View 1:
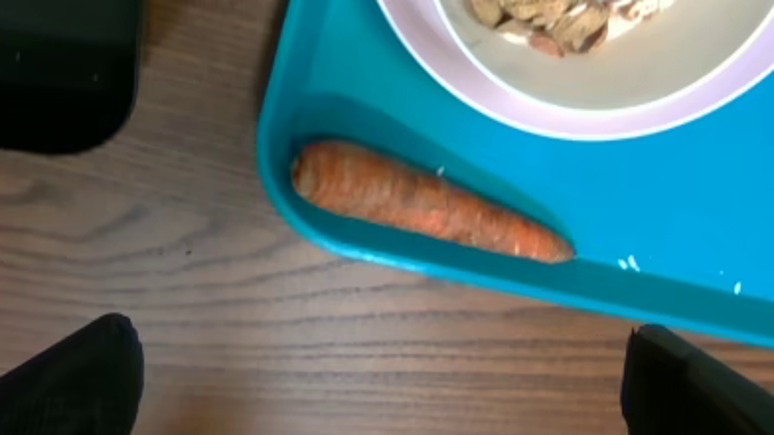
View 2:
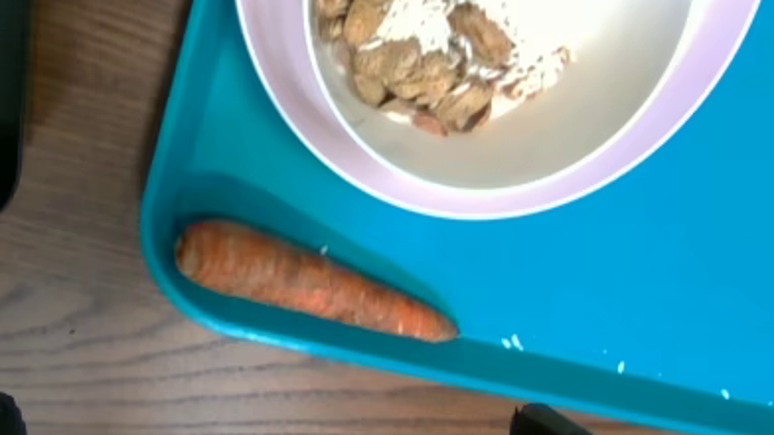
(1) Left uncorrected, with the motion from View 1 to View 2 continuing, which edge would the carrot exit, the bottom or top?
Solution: bottom
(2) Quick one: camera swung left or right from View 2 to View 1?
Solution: left
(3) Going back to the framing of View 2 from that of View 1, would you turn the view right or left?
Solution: right
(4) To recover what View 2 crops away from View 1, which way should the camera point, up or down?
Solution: down
